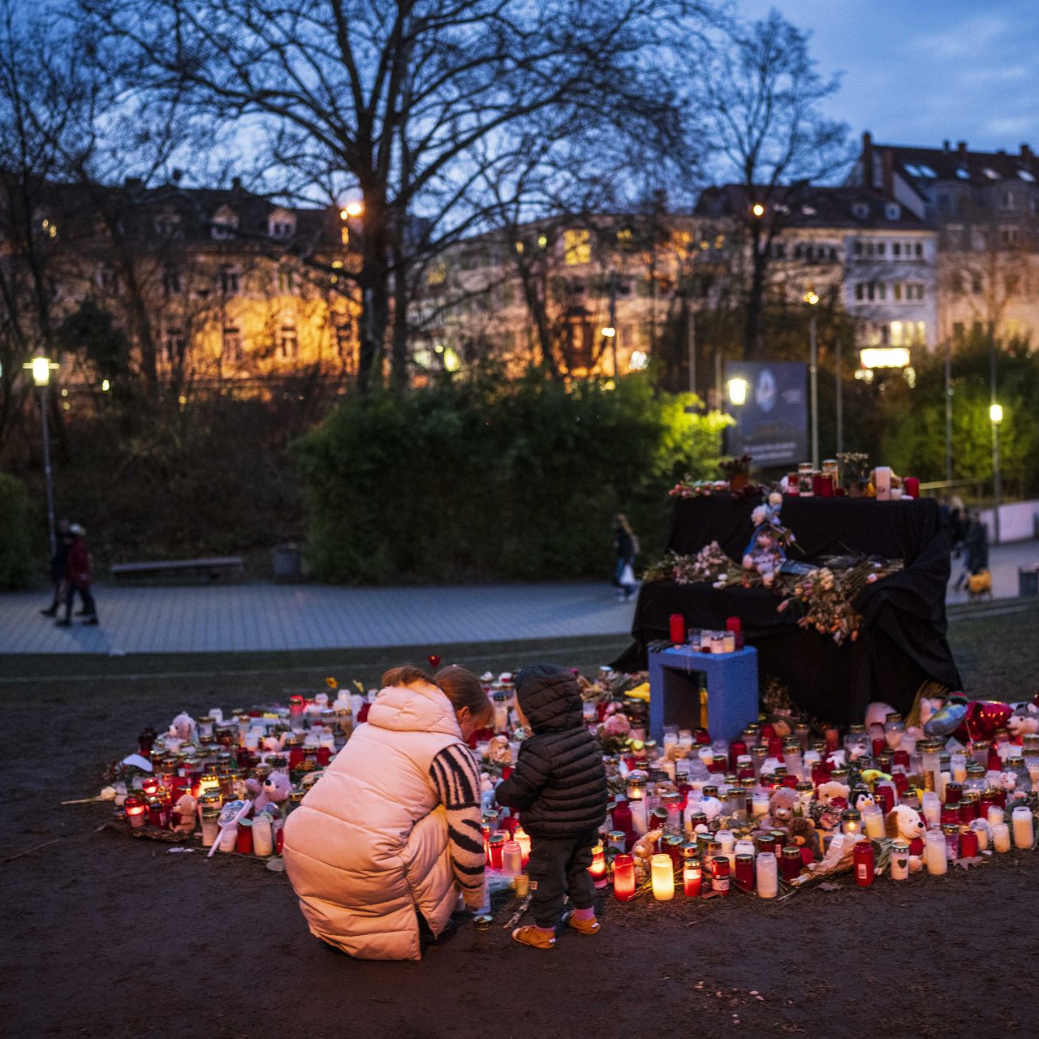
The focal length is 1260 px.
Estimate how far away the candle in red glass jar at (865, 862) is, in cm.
681.2
